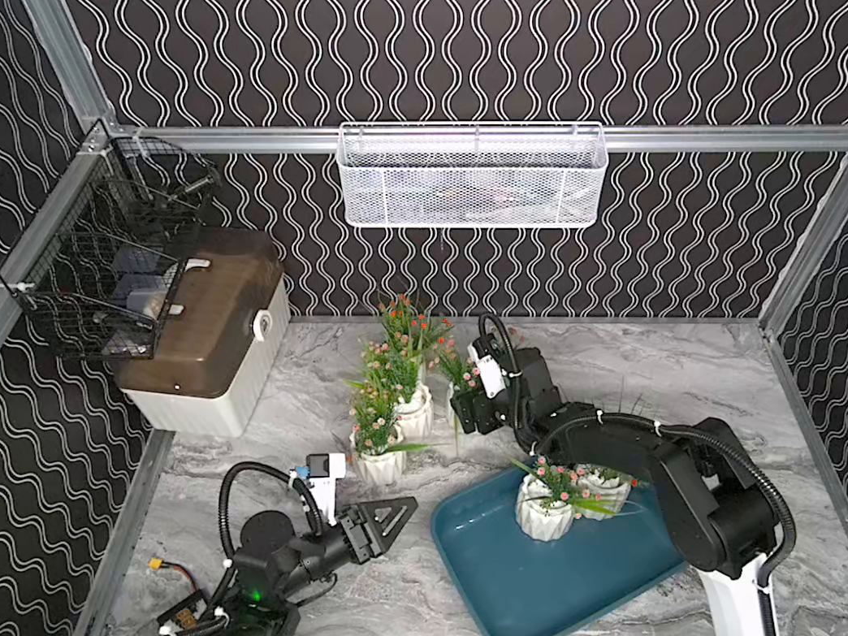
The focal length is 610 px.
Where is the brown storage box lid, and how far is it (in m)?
(236, 271), 1.011 m
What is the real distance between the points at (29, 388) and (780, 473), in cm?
112.9
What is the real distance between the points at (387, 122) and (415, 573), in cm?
70.1
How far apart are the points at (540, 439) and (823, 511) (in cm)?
53.0
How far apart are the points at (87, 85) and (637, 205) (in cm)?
88.2
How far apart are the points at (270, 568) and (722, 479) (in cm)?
48.5
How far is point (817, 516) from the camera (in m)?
0.961
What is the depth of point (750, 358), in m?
1.170
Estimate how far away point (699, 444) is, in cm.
62.4
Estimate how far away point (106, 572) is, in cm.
95.3
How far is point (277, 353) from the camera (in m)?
1.157
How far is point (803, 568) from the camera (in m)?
0.906
